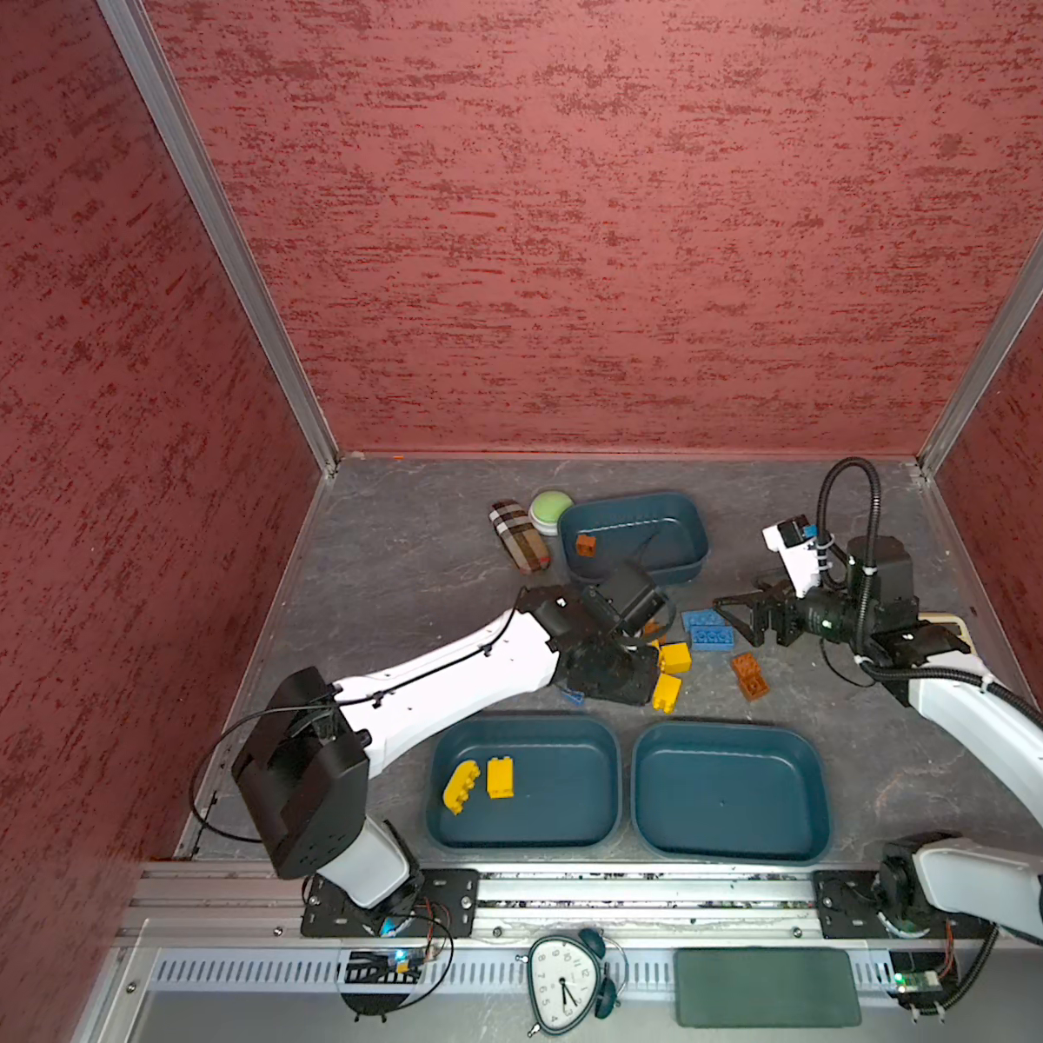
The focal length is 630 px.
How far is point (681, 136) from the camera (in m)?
0.829
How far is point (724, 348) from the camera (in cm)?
108.6
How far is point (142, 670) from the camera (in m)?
0.767
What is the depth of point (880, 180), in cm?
87.7
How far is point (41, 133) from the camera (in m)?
0.634
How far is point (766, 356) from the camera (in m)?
1.103
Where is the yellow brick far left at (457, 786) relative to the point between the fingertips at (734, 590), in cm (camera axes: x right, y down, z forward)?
-36.2, 25.0, -2.5
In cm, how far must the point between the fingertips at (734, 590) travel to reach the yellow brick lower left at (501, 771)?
38.9
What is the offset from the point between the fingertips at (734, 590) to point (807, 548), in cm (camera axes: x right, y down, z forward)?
6.8, -6.0, -9.2
